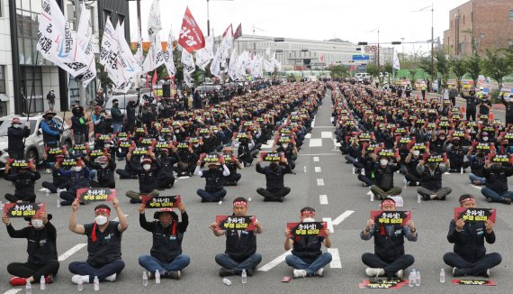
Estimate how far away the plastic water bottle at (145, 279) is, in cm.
1085.9
